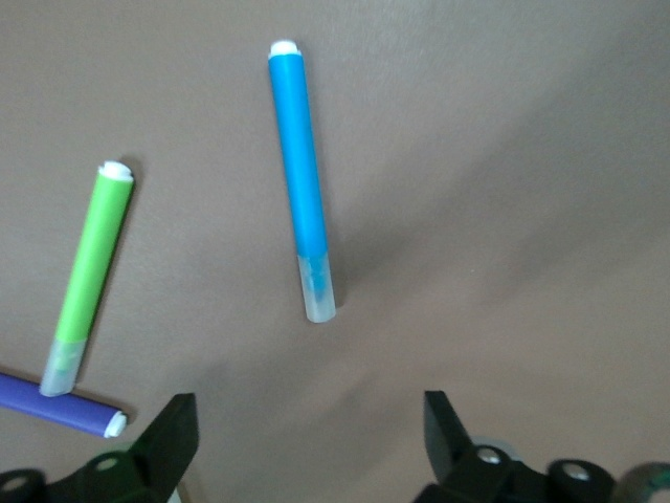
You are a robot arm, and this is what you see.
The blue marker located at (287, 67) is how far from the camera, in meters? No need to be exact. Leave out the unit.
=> 0.18
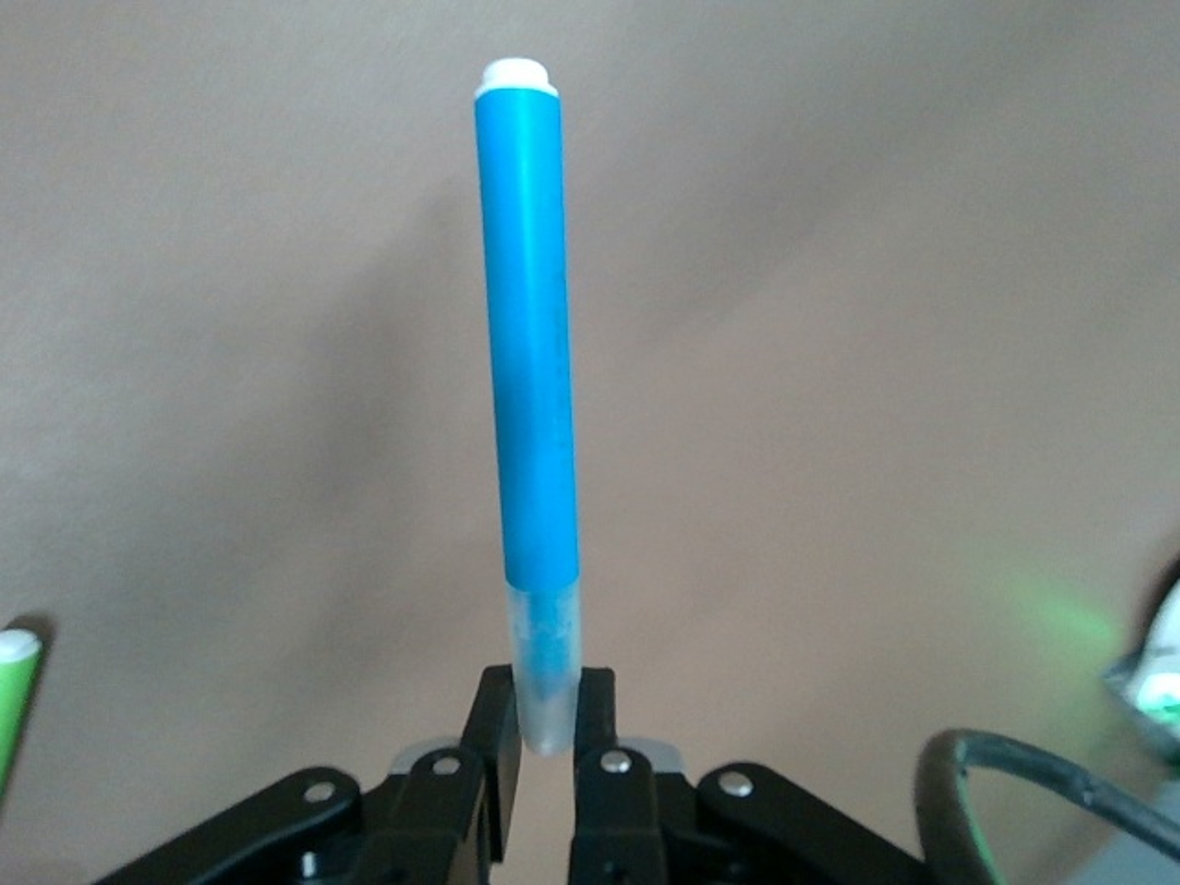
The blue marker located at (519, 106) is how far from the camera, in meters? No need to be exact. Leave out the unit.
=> 0.11
